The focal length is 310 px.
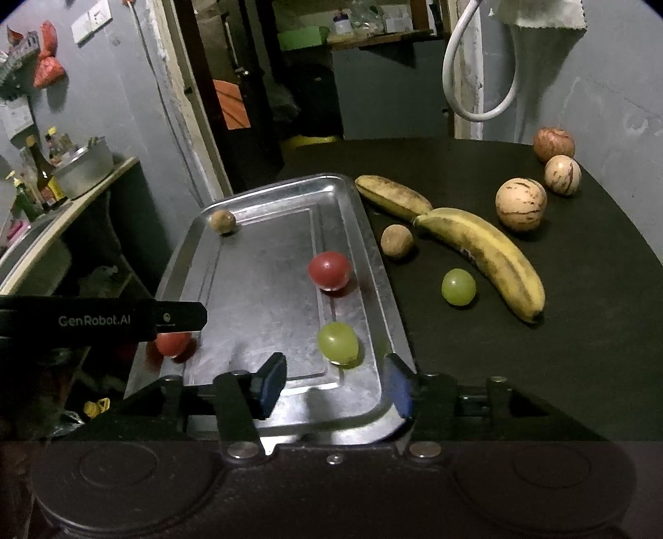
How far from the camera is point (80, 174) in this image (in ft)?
2.016

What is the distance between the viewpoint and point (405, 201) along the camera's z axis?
279 mm

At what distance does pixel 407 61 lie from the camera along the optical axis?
84.8 cm

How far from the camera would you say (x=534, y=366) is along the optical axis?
173 mm

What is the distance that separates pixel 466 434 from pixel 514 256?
18.2 centimetres

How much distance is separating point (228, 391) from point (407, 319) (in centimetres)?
15.9

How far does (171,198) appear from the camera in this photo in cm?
89.8

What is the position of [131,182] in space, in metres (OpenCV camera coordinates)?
(-0.691, -0.345, 0.854)

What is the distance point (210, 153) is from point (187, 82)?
23.5 centimetres

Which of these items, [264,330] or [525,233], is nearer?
[264,330]

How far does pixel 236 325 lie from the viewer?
0.794ft

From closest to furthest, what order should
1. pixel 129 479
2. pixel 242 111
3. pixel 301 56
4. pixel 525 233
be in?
pixel 129 479
pixel 525 233
pixel 242 111
pixel 301 56

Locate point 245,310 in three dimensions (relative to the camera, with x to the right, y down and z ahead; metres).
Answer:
(-0.074, 0.022, 0.252)

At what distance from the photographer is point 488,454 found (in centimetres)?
4.9

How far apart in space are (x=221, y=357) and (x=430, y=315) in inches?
6.28

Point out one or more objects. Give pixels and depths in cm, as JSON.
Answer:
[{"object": "brown fruit", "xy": [222, 220], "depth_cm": 32.3}, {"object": "apple", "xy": [553, 144], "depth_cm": 32.0}, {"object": "steel tray", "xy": [373, 265], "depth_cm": 23.9}, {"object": "green grape", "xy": [338, 343], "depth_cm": 19.3}, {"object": "dark bench", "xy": [538, 353], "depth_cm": 17.8}]

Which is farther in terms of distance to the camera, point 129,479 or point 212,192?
point 212,192

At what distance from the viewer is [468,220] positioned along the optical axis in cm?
23.5
